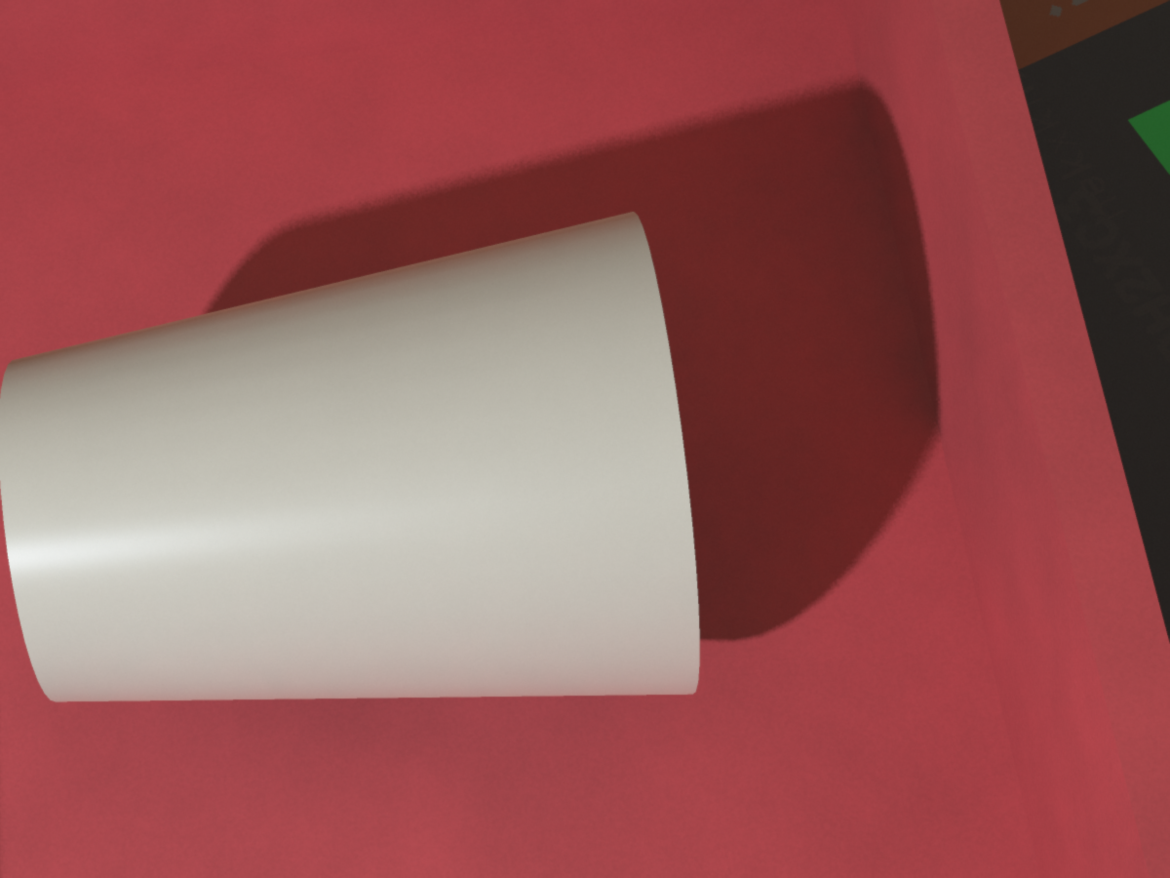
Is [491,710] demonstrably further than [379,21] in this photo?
No

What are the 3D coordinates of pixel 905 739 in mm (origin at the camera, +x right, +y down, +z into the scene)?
(60, 56, 453)

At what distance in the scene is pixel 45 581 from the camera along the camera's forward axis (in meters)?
0.397

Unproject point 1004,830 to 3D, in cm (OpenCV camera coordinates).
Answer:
(7.7, 7.1, 44.5)

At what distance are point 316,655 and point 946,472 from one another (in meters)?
0.140

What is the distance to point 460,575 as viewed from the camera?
39.5cm

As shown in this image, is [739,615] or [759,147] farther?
[759,147]

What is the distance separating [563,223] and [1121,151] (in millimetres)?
120

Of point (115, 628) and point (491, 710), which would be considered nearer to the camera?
point (115, 628)

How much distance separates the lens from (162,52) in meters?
0.517

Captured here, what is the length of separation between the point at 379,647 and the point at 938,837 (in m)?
0.113

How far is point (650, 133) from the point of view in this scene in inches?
20.28

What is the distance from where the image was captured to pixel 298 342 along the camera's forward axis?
1.325ft

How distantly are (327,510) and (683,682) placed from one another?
69 millimetres

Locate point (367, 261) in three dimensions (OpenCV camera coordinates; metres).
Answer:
(-0.045, -0.036, 0.501)

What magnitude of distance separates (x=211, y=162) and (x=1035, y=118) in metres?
0.175

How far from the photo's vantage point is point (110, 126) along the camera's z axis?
0.517m

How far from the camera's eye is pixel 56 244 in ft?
1.652

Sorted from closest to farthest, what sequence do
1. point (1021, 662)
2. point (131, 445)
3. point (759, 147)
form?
point (131, 445), point (1021, 662), point (759, 147)

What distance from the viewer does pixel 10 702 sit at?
457mm

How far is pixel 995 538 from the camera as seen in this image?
0.443 metres

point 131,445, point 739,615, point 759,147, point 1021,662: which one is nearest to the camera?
point 131,445

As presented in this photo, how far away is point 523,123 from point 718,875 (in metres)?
0.168
